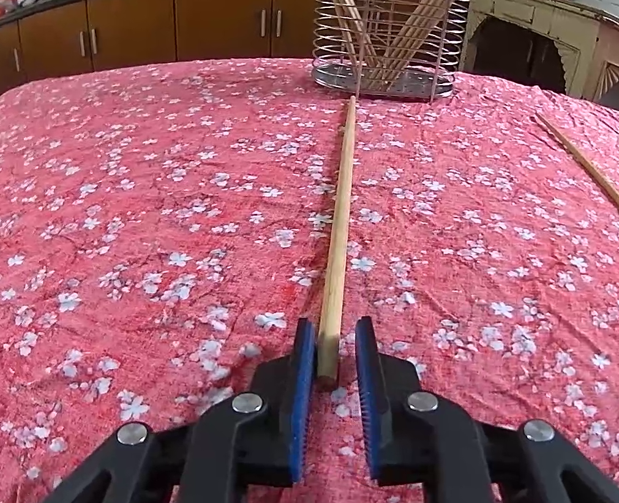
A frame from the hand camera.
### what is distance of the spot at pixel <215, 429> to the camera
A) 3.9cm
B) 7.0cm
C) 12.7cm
B

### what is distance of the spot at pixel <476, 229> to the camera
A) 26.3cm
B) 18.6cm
B

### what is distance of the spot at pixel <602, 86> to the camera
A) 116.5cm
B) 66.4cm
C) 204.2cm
B

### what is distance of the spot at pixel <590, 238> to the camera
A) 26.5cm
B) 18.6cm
B

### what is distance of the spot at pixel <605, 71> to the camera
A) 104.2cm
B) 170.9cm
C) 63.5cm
C

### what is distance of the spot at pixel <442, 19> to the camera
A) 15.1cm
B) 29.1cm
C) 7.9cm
B

